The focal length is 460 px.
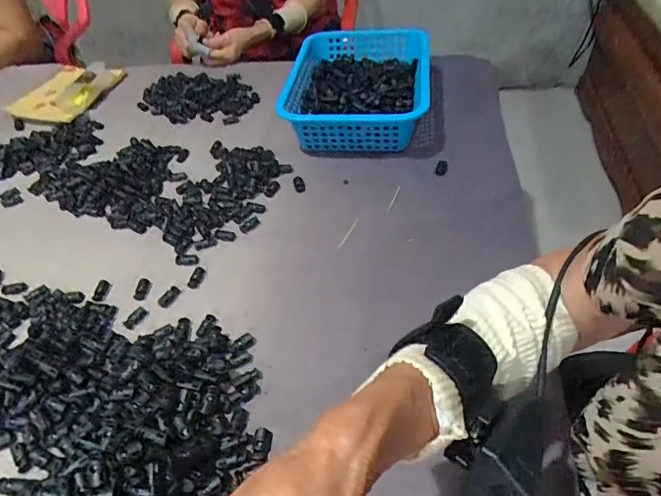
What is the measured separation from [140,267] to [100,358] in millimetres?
135

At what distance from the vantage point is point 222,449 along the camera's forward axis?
1.319ft

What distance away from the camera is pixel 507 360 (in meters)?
0.263

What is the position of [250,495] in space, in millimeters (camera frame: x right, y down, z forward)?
(-29, 91, 167)

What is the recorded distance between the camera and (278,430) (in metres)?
0.420

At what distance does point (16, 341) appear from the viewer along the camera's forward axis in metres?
0.520

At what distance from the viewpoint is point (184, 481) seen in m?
0.369

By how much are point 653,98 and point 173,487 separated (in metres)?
1.315

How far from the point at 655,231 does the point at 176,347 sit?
41.9 centimetres

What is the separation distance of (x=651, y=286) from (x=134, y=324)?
1.580 feet

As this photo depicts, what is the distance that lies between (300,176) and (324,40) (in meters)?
0.314

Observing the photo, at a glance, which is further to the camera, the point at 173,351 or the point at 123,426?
the point at 173,351

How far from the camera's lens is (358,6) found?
3.989ft

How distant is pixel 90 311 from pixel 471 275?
112.4cm

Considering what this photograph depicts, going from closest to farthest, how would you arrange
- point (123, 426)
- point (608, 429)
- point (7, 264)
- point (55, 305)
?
point (608, 429) < point (123, 426) < point (55, 305) < point (7, 264)

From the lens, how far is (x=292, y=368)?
18.41 inches

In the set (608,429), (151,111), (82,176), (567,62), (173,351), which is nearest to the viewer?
(608,429)

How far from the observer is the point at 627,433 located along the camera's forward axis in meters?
0.278

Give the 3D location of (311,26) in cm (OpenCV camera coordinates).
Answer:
(-5.6, -64.5, 132.6)

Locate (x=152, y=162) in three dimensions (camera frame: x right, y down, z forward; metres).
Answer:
(-0.281, -0.134, 0.718)

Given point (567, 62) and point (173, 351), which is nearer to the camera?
point (173, 351)

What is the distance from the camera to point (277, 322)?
50.2 cm
